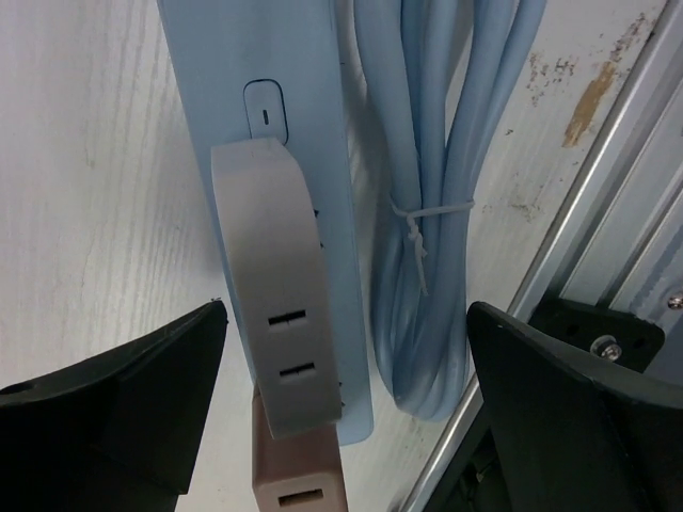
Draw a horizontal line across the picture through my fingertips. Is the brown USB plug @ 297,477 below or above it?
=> below
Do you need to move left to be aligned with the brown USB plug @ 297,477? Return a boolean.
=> true
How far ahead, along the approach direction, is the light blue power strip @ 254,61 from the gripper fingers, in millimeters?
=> roughly 23 millimeters
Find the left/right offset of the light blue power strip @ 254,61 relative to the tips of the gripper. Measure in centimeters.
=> 2.2 centimeters to the left
